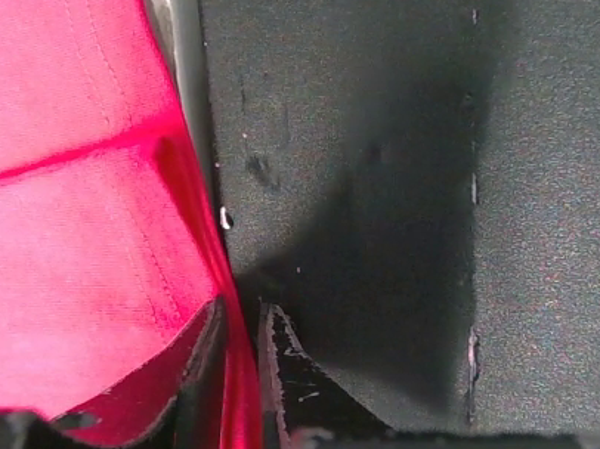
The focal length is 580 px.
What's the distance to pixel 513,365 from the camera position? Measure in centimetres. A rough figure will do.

13 cm

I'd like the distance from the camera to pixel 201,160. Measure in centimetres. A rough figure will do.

14 cm

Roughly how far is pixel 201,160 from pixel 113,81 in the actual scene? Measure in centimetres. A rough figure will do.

3 cm

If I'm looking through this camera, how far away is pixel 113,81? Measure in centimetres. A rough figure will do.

14 cm

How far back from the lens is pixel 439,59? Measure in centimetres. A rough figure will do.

12 cm

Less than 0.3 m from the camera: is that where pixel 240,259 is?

yes

